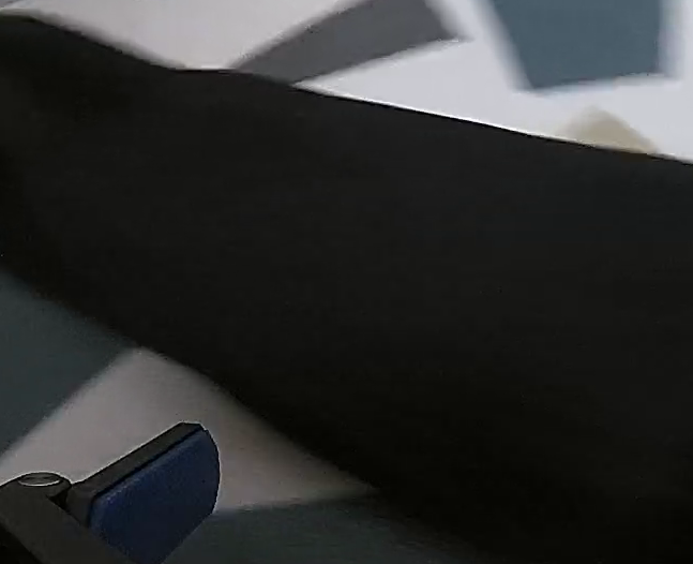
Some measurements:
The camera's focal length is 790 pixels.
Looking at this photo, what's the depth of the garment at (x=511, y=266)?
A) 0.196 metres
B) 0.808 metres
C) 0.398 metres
A)
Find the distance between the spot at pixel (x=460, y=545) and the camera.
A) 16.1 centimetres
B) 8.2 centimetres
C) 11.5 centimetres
A)
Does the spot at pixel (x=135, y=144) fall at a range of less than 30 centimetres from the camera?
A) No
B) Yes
B)
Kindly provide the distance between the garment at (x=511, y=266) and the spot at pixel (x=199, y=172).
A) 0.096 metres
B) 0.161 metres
A)
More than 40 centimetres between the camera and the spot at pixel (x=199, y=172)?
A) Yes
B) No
B)
